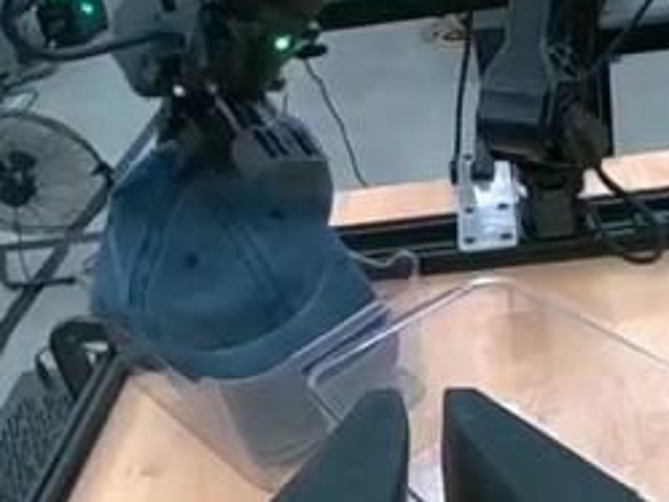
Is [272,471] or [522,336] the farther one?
[522,336]

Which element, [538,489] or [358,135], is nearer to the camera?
[538,489]

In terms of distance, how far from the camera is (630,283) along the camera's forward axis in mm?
702

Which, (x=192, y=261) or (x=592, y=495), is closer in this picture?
(x=592, y=495)

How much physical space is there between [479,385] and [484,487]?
22.25 inches

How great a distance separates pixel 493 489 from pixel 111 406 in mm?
658

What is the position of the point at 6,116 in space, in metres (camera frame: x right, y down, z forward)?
(-0.999, -0.408, 2.644)

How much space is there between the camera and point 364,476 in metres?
0.078

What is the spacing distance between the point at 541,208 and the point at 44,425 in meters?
0.453

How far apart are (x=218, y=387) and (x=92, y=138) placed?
11.246 ft

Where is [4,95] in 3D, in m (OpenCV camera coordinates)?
(-1.770, -0.833, 4.649)

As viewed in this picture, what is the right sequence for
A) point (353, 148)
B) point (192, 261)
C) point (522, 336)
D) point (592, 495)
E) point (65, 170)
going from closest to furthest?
point (592, 495) < point (192, 261) < point (522, 336) < point (65, 170) < point (353, 148)

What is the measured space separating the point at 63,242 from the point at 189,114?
259.5 centimetres

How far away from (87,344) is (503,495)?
0.715m

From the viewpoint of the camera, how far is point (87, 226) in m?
2.996

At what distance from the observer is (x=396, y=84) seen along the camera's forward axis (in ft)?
11.999

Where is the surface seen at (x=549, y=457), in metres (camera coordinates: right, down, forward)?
(0.020, 0.020, 0.082)

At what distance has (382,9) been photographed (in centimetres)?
113.5

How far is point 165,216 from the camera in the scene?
1.744 feet

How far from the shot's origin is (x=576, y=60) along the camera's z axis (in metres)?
0.714

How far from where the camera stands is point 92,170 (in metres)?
2.720

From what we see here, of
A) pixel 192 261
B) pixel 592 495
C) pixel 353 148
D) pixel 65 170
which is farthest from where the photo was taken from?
pixel 353 148

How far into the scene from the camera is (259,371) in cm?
54.8
